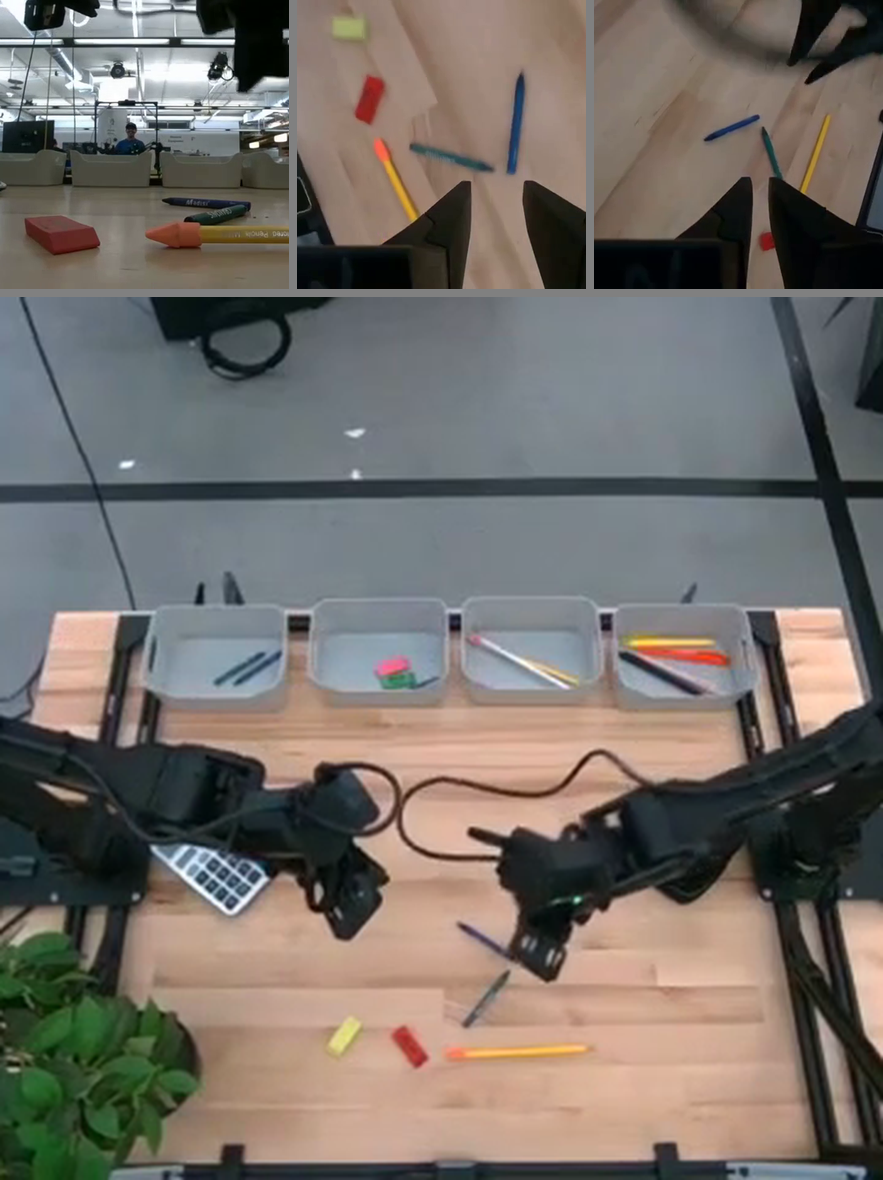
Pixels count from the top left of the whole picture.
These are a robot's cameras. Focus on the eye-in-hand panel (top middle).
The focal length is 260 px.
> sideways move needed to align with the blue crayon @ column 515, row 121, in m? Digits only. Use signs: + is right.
+0.023
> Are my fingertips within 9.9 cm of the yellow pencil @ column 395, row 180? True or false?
false
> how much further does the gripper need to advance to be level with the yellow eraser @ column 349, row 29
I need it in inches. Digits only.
8.3
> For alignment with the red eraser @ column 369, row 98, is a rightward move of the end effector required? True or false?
false
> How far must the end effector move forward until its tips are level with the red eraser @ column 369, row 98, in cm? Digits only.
17.9
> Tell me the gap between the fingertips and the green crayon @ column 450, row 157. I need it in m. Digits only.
0.143
